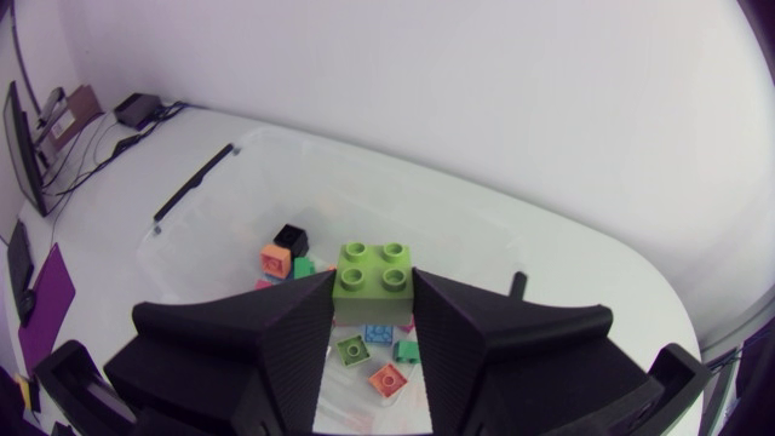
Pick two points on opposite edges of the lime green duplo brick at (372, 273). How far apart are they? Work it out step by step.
Physical span ≈ 3.4 cm
Edge pixels: (372, 245), (372, 325)
Span in pixels = 325 - 245 = 80 px
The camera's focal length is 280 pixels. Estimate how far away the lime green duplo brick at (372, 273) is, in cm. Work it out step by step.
Distance = focal length · physical span / span in pixels = 280 · 3.4 / 80 = 11.9 cm
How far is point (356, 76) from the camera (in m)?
0.42
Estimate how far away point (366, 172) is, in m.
0.48
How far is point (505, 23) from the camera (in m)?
0.27
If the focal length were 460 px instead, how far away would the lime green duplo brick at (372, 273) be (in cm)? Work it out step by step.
Distance = focal length · physical span / span in pixels = 460 · 3.4 / 80 = 19.6 cm
